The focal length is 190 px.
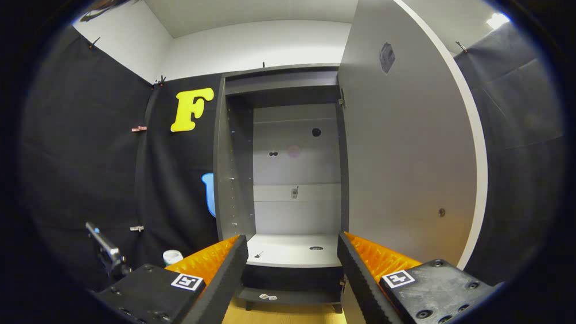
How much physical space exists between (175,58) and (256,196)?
4.144ft

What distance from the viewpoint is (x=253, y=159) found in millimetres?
743

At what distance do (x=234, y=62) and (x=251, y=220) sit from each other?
1035mm

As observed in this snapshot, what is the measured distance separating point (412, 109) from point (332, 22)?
1473mm

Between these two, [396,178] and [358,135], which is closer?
[396,178]

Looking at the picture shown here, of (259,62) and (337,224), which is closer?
(337,224)

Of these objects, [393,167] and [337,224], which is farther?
[337,224]

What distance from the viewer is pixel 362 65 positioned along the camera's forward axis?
247 mm

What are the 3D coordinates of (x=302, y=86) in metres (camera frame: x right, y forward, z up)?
(0.039, 0.457, 0.230)

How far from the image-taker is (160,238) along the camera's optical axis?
759 millimetres

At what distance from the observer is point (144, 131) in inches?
32.02

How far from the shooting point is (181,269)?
80 mm

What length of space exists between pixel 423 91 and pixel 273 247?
0.614 meters

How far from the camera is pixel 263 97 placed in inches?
21.88

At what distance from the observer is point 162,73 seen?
0.944 metres

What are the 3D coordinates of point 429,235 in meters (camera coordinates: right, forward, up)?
(0.118, 0.108, -0.073)

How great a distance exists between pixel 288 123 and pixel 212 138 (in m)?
0.422

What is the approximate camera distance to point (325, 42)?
989 millimetres

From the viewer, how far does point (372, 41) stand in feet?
0.593

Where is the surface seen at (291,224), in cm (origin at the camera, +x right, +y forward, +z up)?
(1.2, 70.6, -28.8)

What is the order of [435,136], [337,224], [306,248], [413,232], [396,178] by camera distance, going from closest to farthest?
[435,136], [413,232], [396,178], [306,248], [337,224]

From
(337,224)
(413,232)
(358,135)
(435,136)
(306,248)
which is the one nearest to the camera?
(435,136)

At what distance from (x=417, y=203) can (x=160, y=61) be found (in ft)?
5.396
